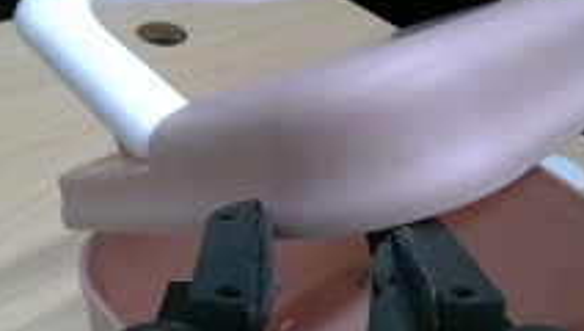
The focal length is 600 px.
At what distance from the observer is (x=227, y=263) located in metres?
0.085

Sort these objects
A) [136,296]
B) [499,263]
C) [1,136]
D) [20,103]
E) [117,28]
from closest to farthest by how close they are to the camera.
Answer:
[136,296] < [499,263] < [1,136] < [20,103] < [117,28]

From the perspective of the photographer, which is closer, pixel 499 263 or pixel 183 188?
pixel 183 188

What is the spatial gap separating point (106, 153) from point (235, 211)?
36.0cm

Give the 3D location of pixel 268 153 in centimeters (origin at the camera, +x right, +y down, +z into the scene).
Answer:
(-0.4, -0.2, 10.6)

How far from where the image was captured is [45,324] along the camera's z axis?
1.051 feet

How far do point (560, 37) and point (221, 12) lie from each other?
0.561 m

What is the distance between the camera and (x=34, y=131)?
0.448 meters

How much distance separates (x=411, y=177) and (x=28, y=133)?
1.350ft

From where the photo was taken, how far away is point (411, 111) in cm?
9.5

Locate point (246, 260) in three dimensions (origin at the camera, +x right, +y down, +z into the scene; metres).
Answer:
(-0.007, 0.014, 0.085)

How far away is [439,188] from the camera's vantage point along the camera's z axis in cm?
9.6

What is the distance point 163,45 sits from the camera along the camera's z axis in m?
0.594

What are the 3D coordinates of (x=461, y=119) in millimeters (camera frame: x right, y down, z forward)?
(27, -7, 99)

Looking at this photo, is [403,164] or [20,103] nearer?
[403,164]

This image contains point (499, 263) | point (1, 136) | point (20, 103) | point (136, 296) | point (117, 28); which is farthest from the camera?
point (117, 28)

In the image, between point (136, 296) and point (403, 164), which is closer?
point (403, 164)

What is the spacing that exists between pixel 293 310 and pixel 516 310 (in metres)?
0.127

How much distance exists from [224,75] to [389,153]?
47.6 centimetres

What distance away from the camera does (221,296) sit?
7.8 centimetres

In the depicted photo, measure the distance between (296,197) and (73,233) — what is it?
30.9cm

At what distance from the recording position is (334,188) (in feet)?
0.320

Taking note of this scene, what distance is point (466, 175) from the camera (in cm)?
9.8
